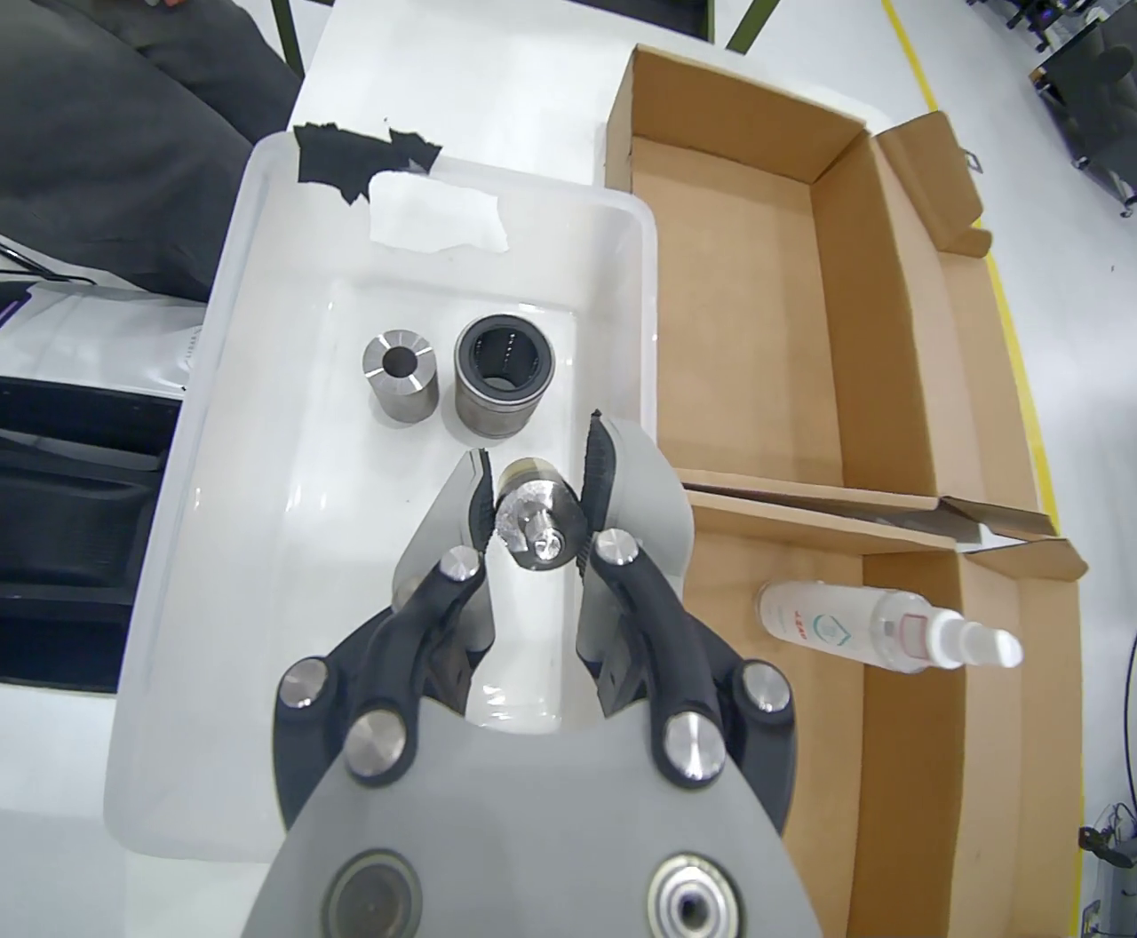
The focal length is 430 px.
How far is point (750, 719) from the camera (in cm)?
6.5
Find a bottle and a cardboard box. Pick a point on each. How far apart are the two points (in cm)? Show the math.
Bottle: pixel (853, 631), depth ≈ 20.9 cm
Cardboard box: pixel (899, 762), depth ≈ 25.3 cm
Difference in the image plane ≈ 13.1 cm
Depth difference = 25.3 - 20.9 = 4.4 cm
Distance = √(difference in the image plane² + depth difference²) = √(13.1² + 4.4²) = 13.8 cm
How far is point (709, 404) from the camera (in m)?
0.31
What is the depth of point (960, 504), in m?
0.25
